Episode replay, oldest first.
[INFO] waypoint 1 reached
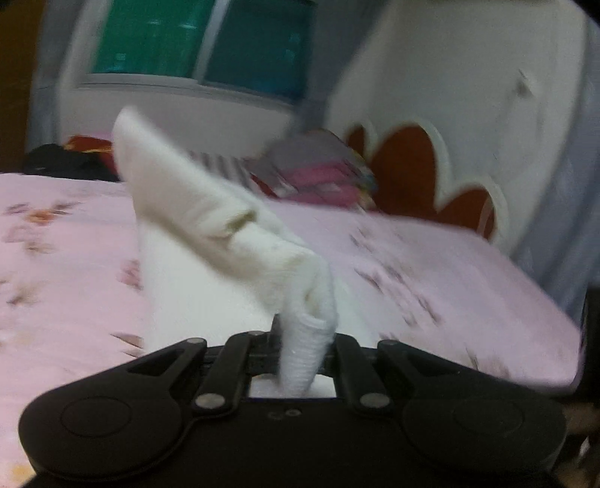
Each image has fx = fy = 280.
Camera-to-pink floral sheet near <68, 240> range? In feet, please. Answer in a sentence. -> That's 0.9ft.
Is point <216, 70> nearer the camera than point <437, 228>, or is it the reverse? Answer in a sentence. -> Point <437, 228> is nearer.
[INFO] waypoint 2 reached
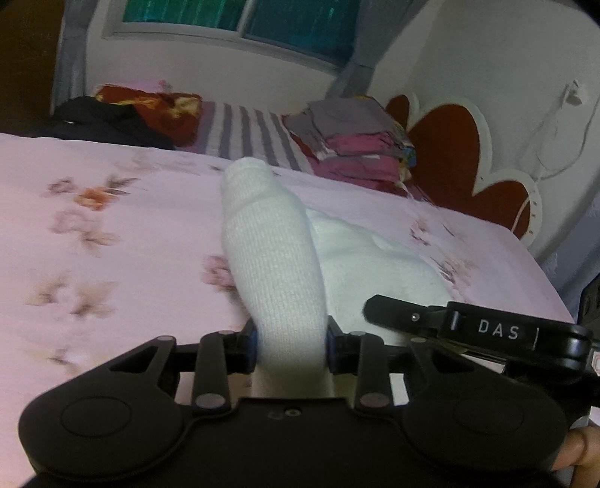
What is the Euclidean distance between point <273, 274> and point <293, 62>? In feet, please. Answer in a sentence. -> I'd say 6.2ft.
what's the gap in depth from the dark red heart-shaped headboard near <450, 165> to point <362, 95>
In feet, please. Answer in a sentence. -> It's 1.3ft farther away.
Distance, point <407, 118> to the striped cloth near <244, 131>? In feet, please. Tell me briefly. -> Looks like 3.5ft.
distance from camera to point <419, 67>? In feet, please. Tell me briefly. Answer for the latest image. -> Looks like 5.1ft.
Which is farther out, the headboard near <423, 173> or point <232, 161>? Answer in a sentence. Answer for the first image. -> Point <232, 161>, it's more distant.
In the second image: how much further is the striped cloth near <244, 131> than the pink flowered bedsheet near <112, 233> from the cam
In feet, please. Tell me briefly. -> 3.5ft behind.
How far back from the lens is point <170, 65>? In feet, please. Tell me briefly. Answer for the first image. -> Depth: 4.6ft.
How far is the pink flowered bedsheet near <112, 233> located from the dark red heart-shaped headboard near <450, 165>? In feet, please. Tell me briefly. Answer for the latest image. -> Roughly 5.0ft in a straight line.
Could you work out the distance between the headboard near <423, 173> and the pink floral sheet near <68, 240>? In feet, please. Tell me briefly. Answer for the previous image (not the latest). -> Roughly 4.8ft in a straight line.
